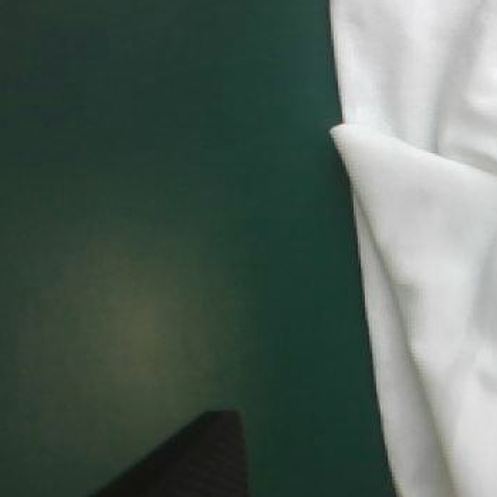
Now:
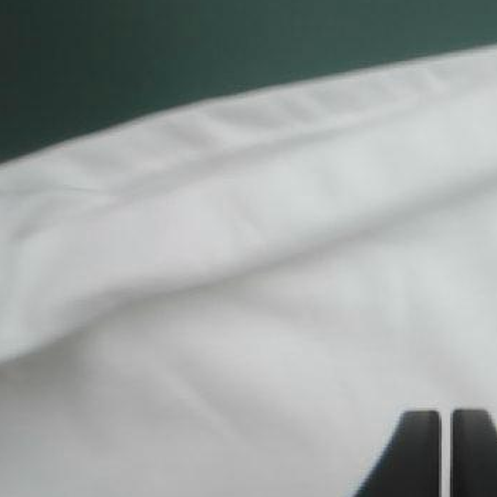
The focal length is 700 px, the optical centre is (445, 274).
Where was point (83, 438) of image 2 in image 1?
out of view
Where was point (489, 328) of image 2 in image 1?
out of view
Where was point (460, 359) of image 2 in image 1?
out of view
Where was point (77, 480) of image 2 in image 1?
out of view
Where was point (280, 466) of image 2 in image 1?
out of view
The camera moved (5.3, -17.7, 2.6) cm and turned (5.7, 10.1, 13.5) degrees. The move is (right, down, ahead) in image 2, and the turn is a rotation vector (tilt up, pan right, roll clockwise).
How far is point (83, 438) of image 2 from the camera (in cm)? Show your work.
Same point in image 1: out of view, so can't triangulate
Depth: about 22.2 cm
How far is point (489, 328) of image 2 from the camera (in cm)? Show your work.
Same point in image 1: out of view, so can't triangulate
Depth: about 25.9 cm
